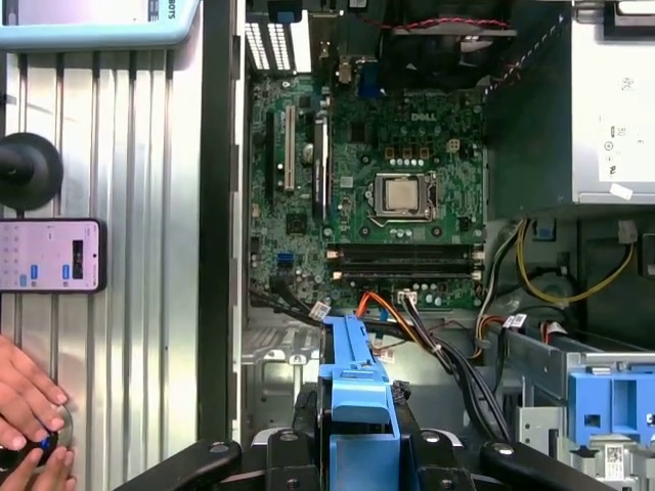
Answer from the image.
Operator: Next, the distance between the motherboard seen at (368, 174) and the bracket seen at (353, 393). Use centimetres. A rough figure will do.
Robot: about 32 cm
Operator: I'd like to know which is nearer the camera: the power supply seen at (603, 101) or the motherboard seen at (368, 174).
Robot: the power supply
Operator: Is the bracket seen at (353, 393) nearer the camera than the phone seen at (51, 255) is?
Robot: yes
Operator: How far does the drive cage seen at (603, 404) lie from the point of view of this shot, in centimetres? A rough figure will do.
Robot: about 27 cm
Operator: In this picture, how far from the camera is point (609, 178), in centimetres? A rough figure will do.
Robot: about 28 cm
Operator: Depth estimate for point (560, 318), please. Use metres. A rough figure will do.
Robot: about 0.39 m
